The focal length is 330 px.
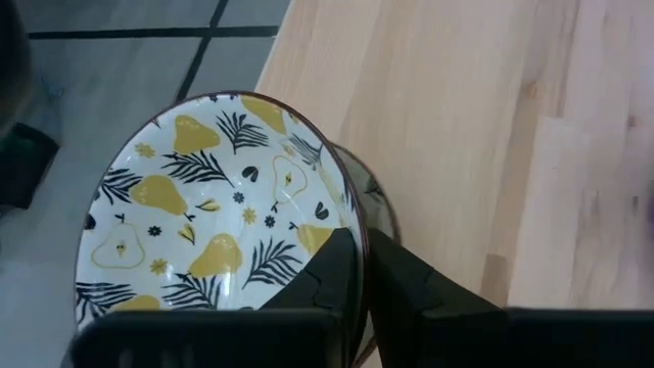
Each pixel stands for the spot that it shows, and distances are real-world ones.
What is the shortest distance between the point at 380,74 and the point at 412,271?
0.653ft

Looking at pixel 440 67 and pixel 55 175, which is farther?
pixel 55 175

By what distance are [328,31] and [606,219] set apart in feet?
0.955

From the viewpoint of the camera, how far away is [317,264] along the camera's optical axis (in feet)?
0.256

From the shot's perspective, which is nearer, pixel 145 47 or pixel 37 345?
pixel 37 345

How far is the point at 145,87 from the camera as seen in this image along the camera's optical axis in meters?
2.081

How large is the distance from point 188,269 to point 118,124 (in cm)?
233.6

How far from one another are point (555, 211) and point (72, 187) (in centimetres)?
250.6

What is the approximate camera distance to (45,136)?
2.325 meters

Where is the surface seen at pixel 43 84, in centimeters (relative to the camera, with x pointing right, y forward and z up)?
(-230.4, 263.8, 82.8)

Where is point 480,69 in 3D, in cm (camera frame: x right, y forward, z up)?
(10.0, 21.6, 7.7)

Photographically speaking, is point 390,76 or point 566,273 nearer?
point 390,76

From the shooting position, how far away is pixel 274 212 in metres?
0.143

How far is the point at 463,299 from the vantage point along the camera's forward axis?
0.062 m

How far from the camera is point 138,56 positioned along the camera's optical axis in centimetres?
223.5

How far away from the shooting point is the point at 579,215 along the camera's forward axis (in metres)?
0.295

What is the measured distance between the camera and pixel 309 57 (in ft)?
0.906
